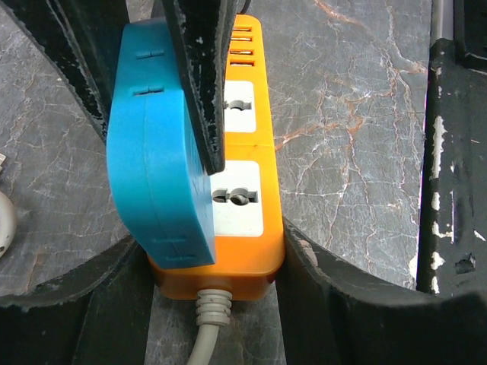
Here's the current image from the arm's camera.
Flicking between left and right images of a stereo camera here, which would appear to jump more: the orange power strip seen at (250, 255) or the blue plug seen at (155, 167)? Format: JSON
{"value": "the blue plug"}
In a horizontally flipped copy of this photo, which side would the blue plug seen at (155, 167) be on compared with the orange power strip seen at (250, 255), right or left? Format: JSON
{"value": "right"}
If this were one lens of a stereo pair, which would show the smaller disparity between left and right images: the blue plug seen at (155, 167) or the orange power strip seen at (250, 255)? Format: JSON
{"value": "the orange power strip"}
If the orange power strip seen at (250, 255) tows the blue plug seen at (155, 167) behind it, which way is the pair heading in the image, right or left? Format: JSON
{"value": "right"}
